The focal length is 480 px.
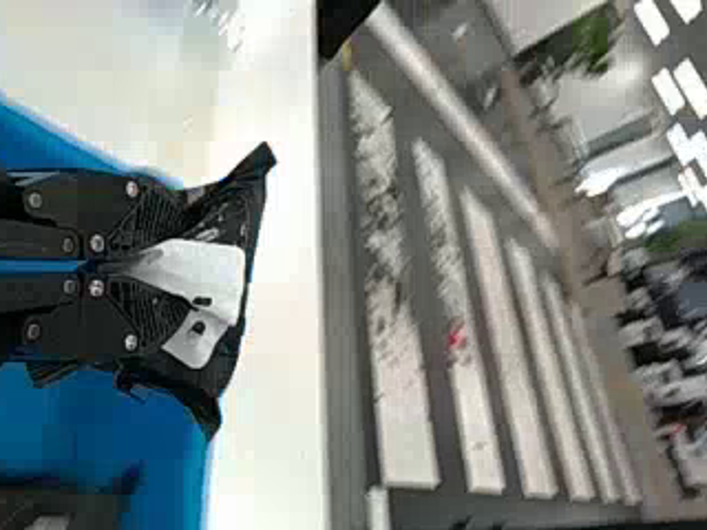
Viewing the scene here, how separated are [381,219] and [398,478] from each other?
1.253 m

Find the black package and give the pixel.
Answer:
[246, 188]

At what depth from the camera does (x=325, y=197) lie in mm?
2129

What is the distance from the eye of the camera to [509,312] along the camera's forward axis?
3.768 m

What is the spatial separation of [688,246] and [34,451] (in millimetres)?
7417

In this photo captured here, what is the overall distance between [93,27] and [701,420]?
7.926 meters

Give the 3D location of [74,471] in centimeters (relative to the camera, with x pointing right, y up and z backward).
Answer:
(-15.6, -11.6, -26.2)

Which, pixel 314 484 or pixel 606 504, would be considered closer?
pixel 314 484

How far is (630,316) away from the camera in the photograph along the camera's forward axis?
665.5 centimetres

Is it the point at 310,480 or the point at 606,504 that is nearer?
the point at 310,480

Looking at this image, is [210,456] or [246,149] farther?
[246,149]

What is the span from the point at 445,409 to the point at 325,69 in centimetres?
188.9

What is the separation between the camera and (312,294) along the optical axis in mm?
504

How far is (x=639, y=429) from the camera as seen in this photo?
611.8 cm

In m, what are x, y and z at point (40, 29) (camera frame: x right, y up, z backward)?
(-0.234, 0.177, -0.349)

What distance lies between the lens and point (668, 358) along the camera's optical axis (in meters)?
6.486

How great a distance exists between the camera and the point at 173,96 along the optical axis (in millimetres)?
440

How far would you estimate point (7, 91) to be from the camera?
12.15 inches
